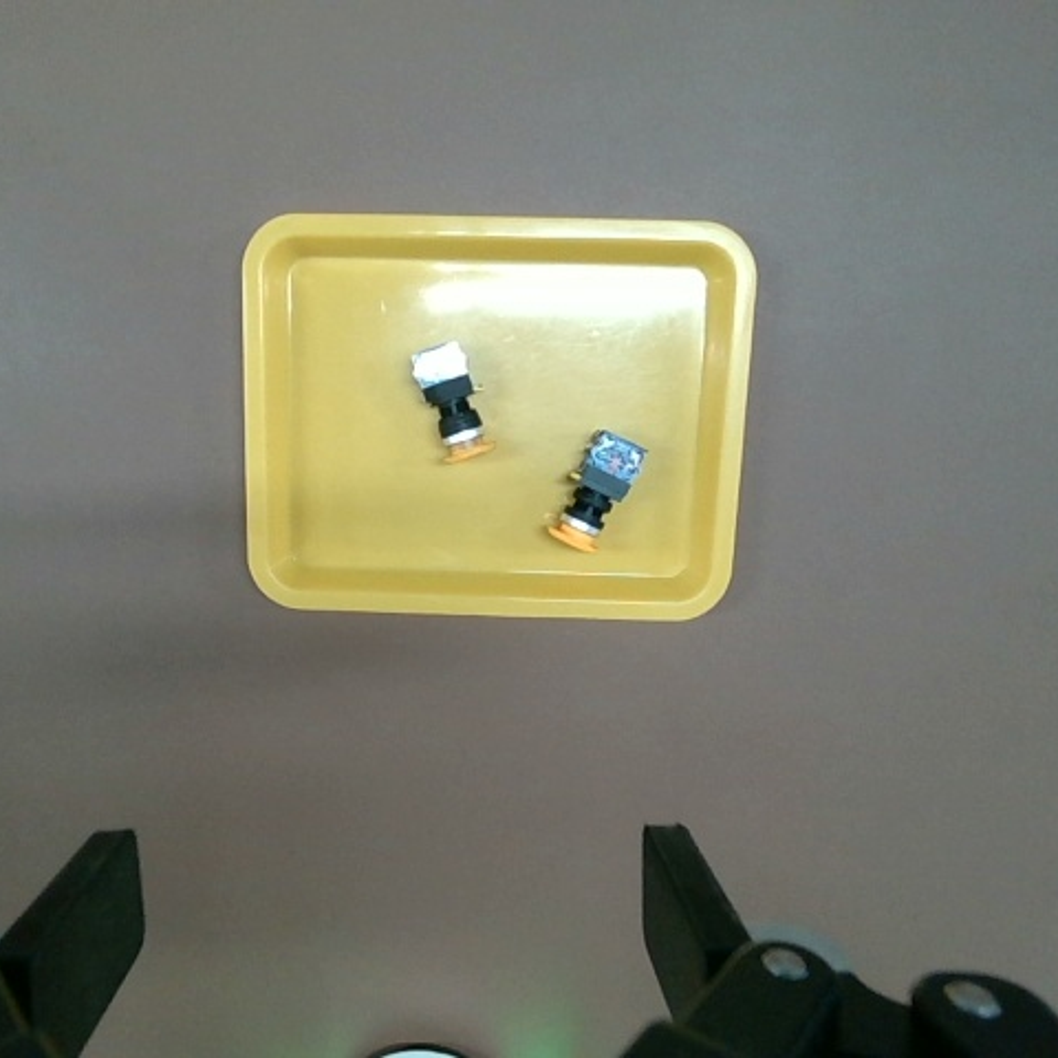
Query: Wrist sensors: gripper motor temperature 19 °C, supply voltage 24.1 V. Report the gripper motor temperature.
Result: The gripper motor temperature is 19 °C.
Query: Find the true width of the yellow tray at column 355, row 441. (in cm)
Result: 33.0
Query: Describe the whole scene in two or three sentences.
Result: A yellow rectangular tray with rounded corners sits on a plain grey-brown surface. Inside it lie two similar small parts, each with a boxy end, a black middle and an orange cap. Dark gripper fingers are visible at the bottom of the view, open and not holding anything.
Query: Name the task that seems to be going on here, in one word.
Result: Picking
Query: What's the range from the camera to the yellow tray at column 355, row 441? (in cm)
Result: 59.8
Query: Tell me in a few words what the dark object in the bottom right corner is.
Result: Part of the robot's gripper
